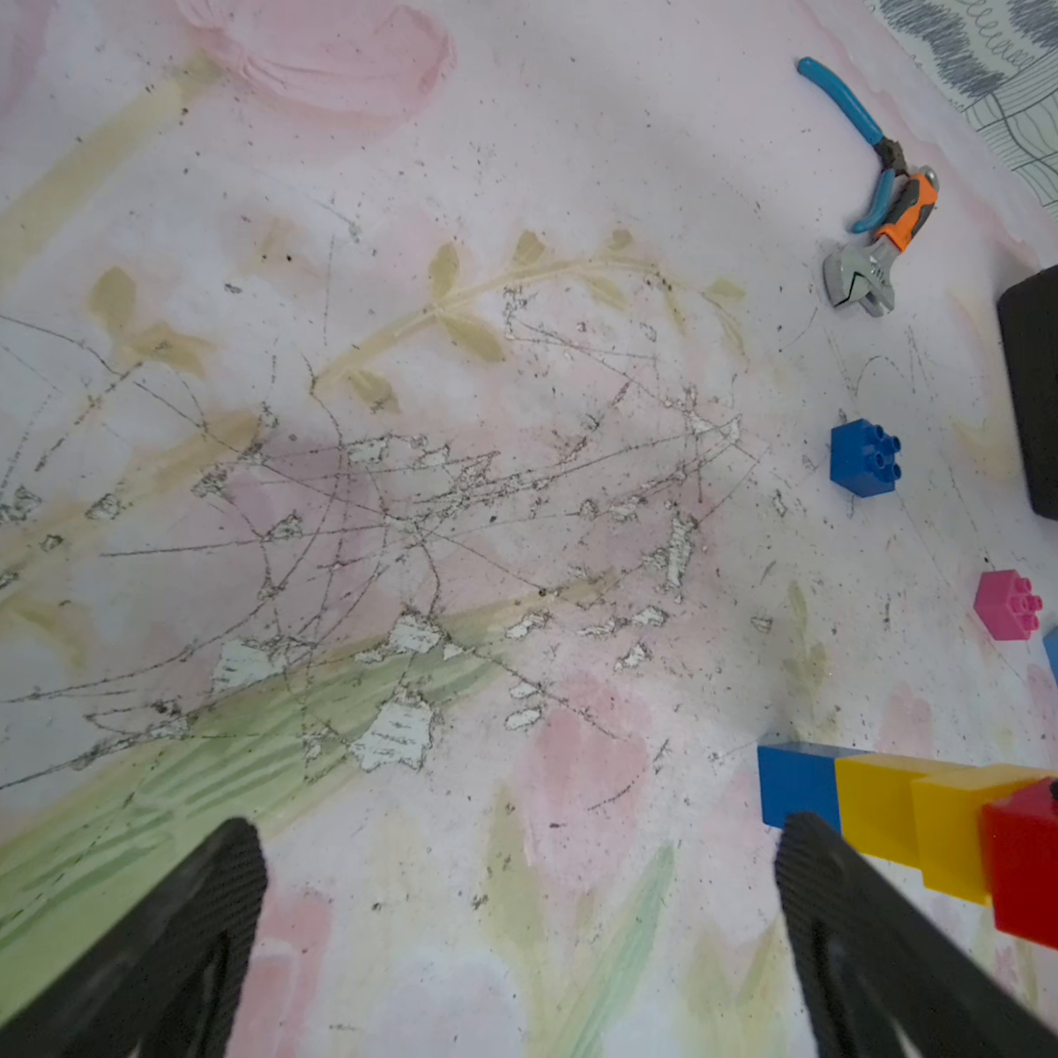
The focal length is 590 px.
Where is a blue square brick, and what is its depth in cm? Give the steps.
Pixel: (863, 458)
Edge pixels: (865, 420), (865, 497)
Apparent size = 497 - 420 = 77 px
True size ≈ 4.1 cm
Distance from the camera = focal length × true size / apparent size = 590 × 4.1 / 77 = 31.4 cm
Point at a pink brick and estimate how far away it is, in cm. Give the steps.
Pixel: (1008, 603)
Edge pixels: (973, 605), (1043, 605)
Apparent size = 1043 - 973 = 70 px
True size ≈ 4.4 cm
Distance from the camera = focal length × true size / apparent size = 590 × 4.4 / 70 = 37.1 cm
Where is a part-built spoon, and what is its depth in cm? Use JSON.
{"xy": [903, 815], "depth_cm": 21.4}
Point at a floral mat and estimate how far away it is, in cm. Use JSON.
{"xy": [325, 458], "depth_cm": 20.2}
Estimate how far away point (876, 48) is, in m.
0.48
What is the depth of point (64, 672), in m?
0.16
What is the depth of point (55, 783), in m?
0.15
